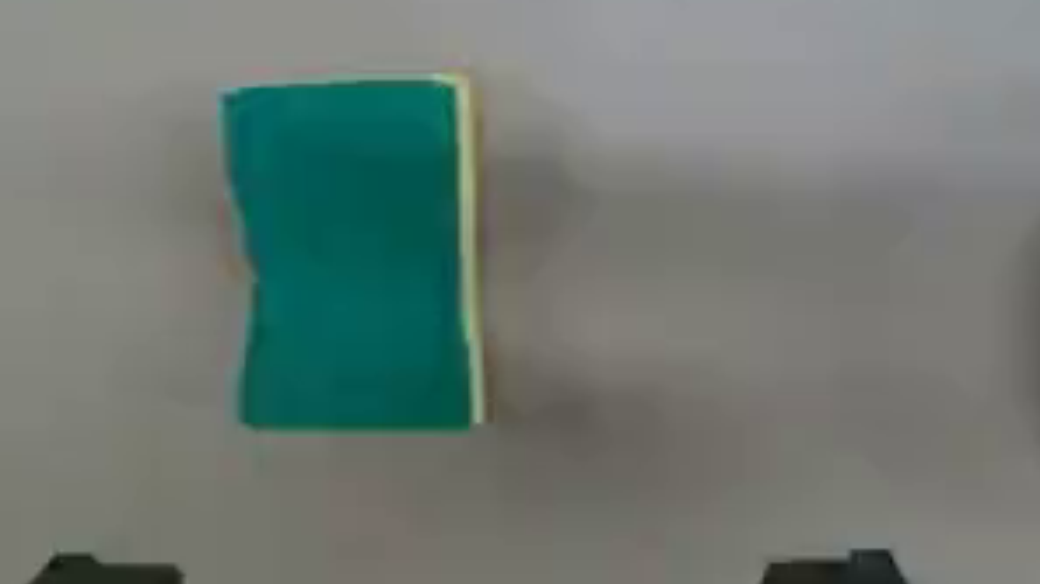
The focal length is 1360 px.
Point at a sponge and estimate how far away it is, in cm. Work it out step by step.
Position in the image: (351, 253)
Edges: (346, 81), (360, 430)
Size in pixels = sqrt((360 - 346)^2 + (430 - 81)^2) = 349 px
Physical size ≈ 10.1 cm
Depth = focal length * physical size / size in pixels = 1360 * 10.1 / 349 = 39.4 cm
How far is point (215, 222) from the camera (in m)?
0.412
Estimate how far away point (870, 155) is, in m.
0.390
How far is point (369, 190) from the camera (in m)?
0.386
